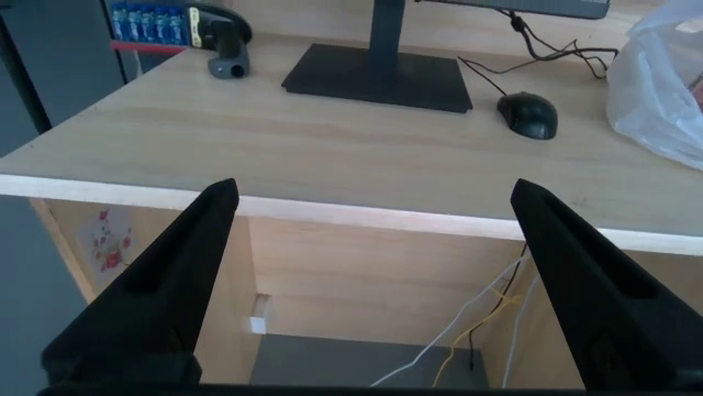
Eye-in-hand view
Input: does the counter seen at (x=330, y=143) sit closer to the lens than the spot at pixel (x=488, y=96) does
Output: Yes.
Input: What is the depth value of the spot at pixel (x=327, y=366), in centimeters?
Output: 114.2
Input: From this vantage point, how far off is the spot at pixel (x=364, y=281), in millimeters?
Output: 1028
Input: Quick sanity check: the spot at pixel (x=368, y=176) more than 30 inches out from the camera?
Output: No.
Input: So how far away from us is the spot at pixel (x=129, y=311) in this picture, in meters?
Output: 0.074
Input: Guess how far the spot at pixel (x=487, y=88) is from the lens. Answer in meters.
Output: 0.503
